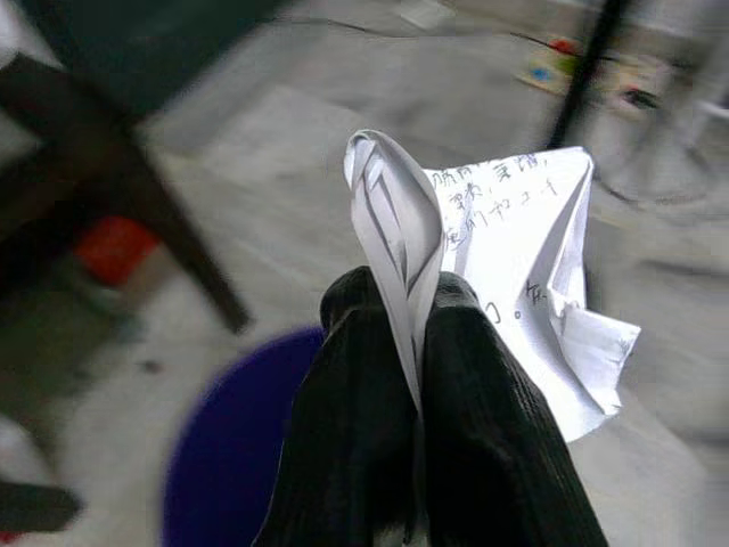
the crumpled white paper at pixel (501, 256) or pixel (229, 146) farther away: Pixel (229, 146)
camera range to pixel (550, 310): 5in
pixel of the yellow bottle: No yellow bottle in view
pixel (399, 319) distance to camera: 3in
